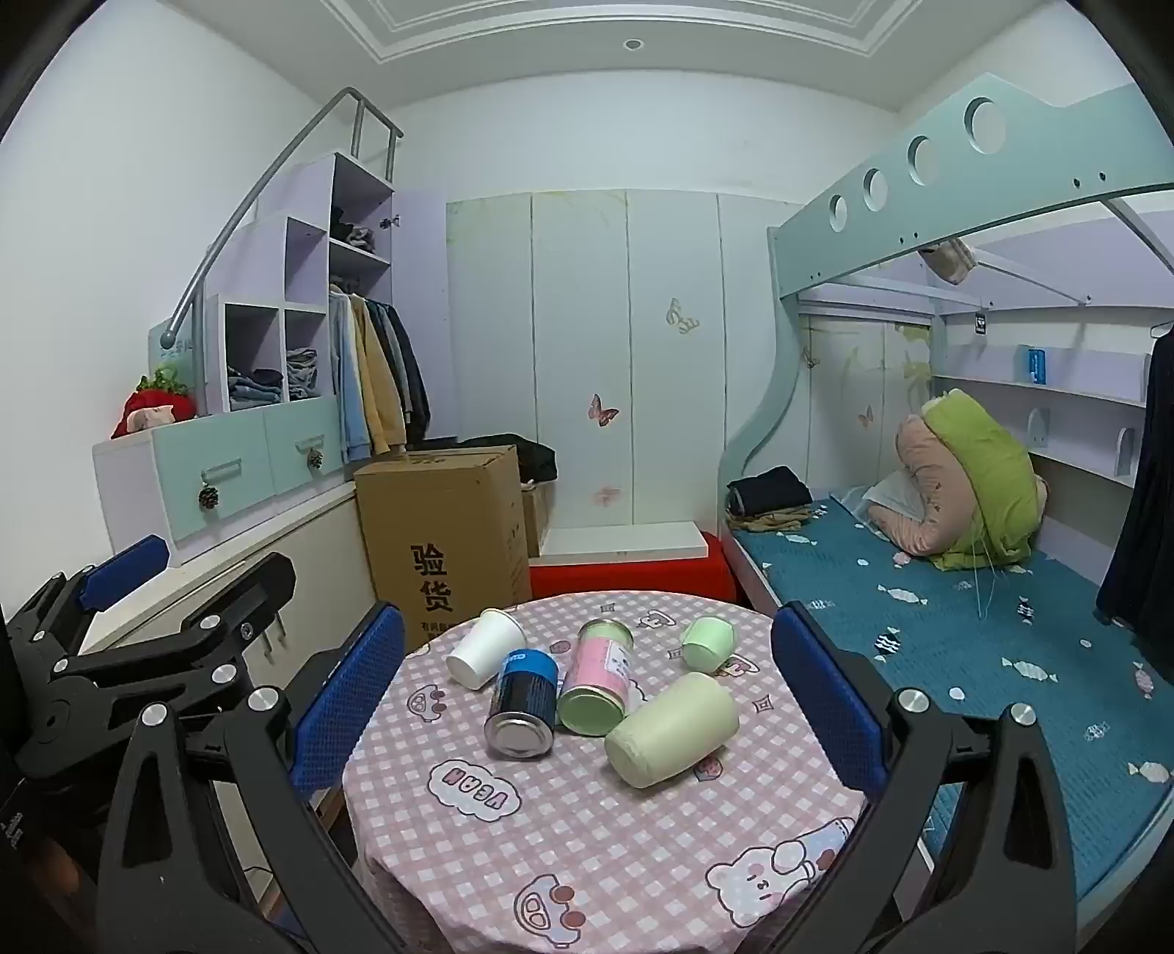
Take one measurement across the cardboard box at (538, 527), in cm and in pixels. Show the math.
Actual span ≈ 28.4 cm
Endpoints: (538, 483), (538, 555)
Span in pixels = 555 − 483 = 72 px
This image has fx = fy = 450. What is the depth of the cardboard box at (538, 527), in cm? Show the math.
Distance from the camera = focal length × actual span ÷ span in pixels = 450 × 28.4 ÷ 72 = 177.5 cm
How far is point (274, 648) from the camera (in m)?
0.799
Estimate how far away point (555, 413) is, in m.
1.854
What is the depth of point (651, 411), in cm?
184.1
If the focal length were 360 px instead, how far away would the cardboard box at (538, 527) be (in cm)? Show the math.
Distance from the camera = focal length × actual span ÷ span in pixels = 360 × 28.4 ÷ 72 = 142.0 cm
